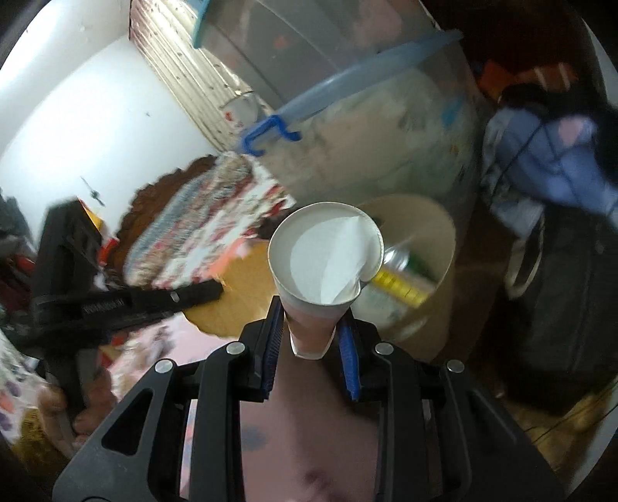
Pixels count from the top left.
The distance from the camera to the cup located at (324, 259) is 10 centimetres.
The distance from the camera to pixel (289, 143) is 39 centimetres.
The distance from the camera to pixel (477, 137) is 38 centimetres.
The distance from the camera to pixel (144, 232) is 195 centimetres.
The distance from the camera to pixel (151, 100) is 182 centimetres.
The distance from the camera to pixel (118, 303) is 10 centimetres.
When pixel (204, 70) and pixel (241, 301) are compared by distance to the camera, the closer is pixel (241, 301).
